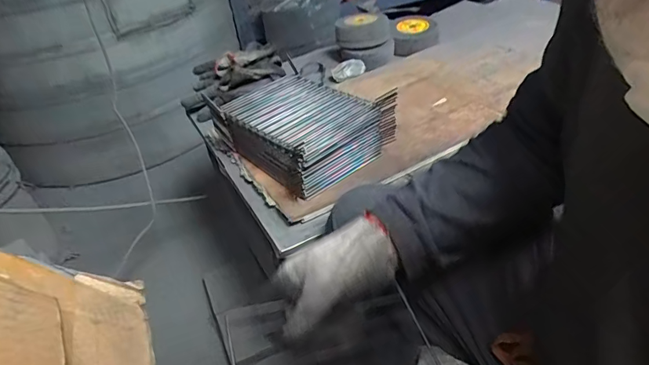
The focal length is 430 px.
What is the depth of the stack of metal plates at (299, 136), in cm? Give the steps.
Edges: (221, 135), (397, 89)
Real span ≈ 34.0 cm
Span in pixels = √((397 − 221)² + (135 − 89)²) = 182 px
Distance = focal length × real span ÷ span in pixels = 430 × 34.0 ÷ 182 = 80.3 cm
